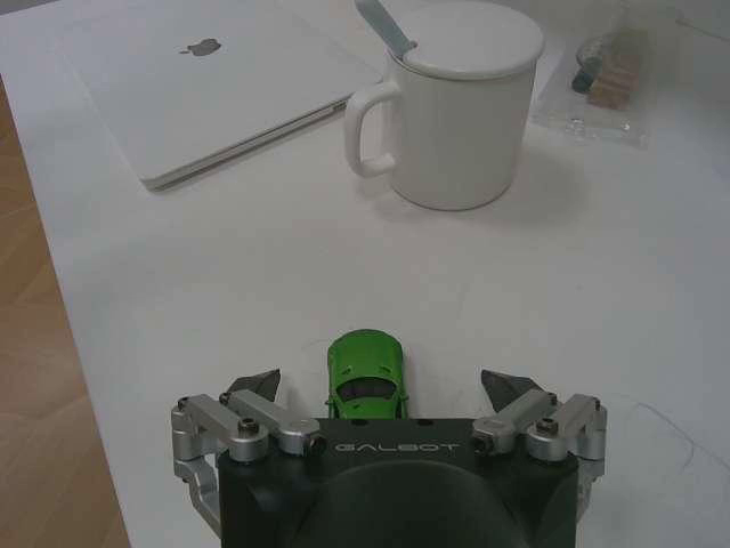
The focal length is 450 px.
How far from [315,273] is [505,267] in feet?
0.377

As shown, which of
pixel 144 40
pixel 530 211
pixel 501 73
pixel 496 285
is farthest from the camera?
pixel 144 40

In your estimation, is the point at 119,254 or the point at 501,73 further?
the point at 119,254

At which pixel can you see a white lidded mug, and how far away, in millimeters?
(457, 110), 241 millimeters

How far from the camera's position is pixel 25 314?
1.203 m

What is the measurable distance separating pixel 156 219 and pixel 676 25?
0.506 metres

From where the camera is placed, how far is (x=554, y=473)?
4.59 inches

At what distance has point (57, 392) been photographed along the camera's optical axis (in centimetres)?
106.0

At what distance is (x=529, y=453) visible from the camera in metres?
0.125

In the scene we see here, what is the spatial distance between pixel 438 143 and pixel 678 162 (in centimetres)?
19.0

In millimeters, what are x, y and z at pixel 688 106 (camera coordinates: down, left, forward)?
(-137, -264, 354)

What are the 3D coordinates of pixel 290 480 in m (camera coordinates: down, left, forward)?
(0.050, 0.017, 0.110)

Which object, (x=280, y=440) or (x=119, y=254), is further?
(x=119, y=254)

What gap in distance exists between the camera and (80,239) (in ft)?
0.981

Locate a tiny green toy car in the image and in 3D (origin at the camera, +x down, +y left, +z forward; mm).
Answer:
(365, 372), at (45, -3, 211)

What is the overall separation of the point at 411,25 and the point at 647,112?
0.215 m

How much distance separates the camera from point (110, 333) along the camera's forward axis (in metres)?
0.254

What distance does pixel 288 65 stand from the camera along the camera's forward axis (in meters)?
0.402

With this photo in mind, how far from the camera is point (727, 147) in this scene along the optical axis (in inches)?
12.69
